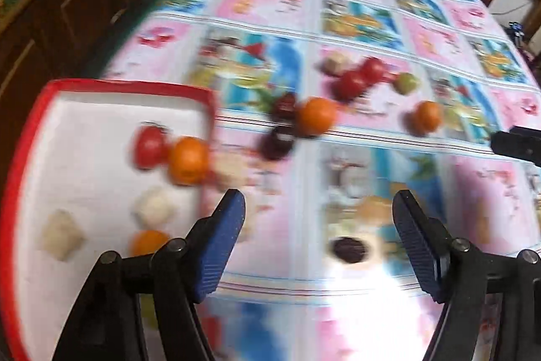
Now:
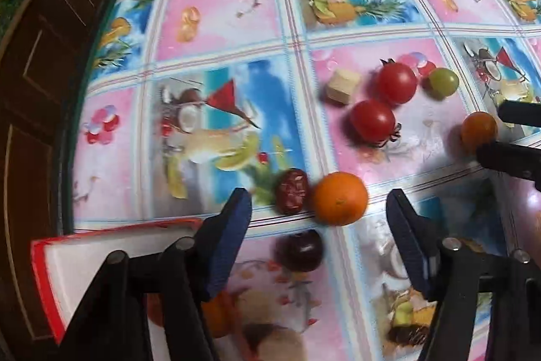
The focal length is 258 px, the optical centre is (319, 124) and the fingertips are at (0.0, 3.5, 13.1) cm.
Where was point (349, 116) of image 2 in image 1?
[335, 82]
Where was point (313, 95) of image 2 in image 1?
[315, 65]
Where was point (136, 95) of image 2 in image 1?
[191, 28]
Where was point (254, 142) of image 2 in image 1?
[267, 77]
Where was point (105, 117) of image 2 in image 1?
[160, 33]
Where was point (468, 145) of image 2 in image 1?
[417, 127]
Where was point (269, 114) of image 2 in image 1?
[282, 66]
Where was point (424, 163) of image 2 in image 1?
[380, 125]
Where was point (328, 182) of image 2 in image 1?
[309, 103]
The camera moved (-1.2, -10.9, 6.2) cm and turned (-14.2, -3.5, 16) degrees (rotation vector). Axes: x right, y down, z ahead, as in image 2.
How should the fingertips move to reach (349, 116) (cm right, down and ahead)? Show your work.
Match in image 1: (335, 82)
Lens distortion: small
Without the rotation = (335, 82) rotated by (14.2, 3.5, -16) degrees = (330, 7)
Disparity in y = 7 - 116 = -109 px
Pixels from centre = 7 - 124 = -117 px
Depth = (focal length * move down - pixels from centre * move ahead) / disparity = (258 * (-10.9) - (-117) * 6.2) / (-109) = (-2812.2 - (-725.4)) / (-109) = -2086.8 / (-109) = 19.1 cm
Right of the camera = (x - centre x) * depth / focal length = (349 - 319) * 19.1 / 258 = 2.2 cm
Down from the camera = (y - centre y) * depth / focal length = (116 - 124) * 19.1 / 258 = -0.6 cm
From the fingertips = (right, down, depth) - fingertips = (2.2, -0.6, 19.1) - (0.0, 3.5, 13.1) = (2.2, -4.1, 6.0) cm
Is that point where the fingertips would close? no
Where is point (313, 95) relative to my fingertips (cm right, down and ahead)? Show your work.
Match in image 1: (315, 65)
Lens distortion: small
Without the rotation = (315, 65) rotated by (14.2, 3.5, -16) degrees = (304, -5)
Disparity in y = -5 - 95 = -100 px
Pixels from centre = -5 - 124 = -129 px
Depth = (focal length * move down - pixels from centre * move ahead) / disparity = (258 * (-10.9) - (-129) * 6.2) / (-100) = (-2812.2 - (-799.8)) / (-100) = -2012.4 / (-100) = 20.1 cm
Right of the camera = (x - centre x) * depth / focal length = (313 - 319) * 20.1 / 258 = -0.5 cm
Down from the camera = (y - centre y) * depth / focal length = (95 - 124) * 20.1 / 258 = -2.3 cm
From the fingertips = (right, down, depth) - fingertips = (-0.5, -2.3, 20.1) - (0.0, 3.5, 13.1) = (-0.5, -5.8, 7.0) cm
Is that point where the fingertips would close? no
